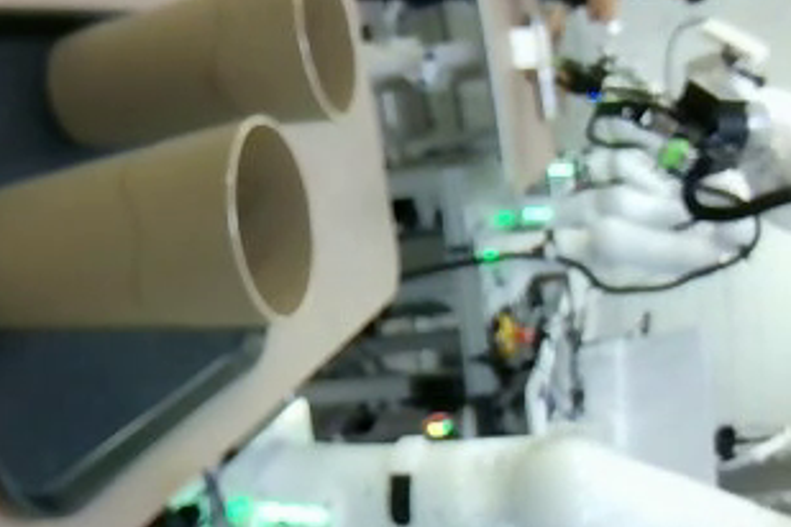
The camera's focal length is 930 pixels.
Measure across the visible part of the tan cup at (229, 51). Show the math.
Actual span ≈ 16.9 cm
Endpoints: (49, 77), (351, 35)
Span in pixels = √((351 - 49)² + (77 - 35)²) = 305 px
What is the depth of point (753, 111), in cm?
90.8
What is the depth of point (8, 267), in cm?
39.6
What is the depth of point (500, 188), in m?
2.585
